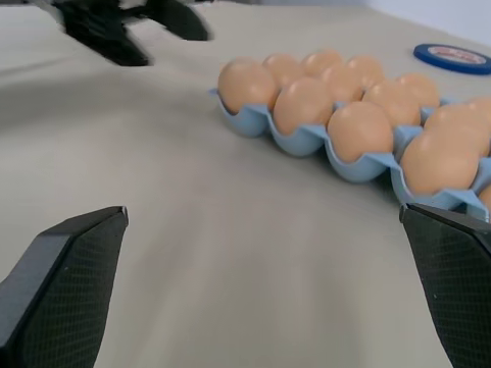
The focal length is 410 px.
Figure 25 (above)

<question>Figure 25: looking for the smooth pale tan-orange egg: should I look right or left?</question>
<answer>Right</answer>
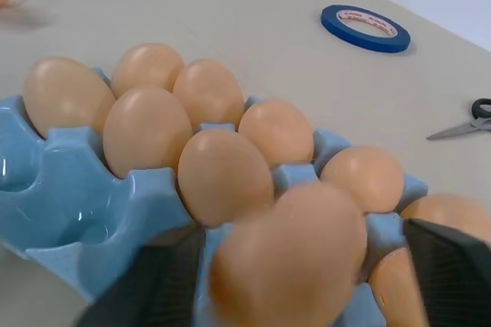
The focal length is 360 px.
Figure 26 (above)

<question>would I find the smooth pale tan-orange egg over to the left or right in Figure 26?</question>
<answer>Left</answer>
